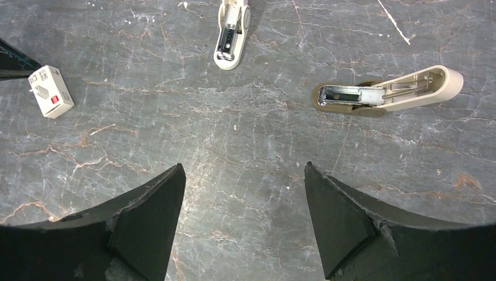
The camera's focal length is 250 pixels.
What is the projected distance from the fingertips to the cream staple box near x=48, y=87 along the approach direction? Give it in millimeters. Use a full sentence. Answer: The approach depth from the fingertips to the cream staple box near x=48, y=87 is about 150 mm.
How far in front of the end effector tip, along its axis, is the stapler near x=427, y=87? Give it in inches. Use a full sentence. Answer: Looking down the gripper's axis, the fingertips are behind the stapler near x=427, y=87 by 2.3 in.
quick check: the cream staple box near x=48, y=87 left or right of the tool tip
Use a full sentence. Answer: Relative to my fingers, the cream staple box near x=48, y=87 is on my left.
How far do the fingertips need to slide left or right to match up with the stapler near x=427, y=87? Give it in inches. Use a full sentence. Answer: The lateral shift required before the jaws line up with the stapler near x=427, y=87 is 5.1 in right.
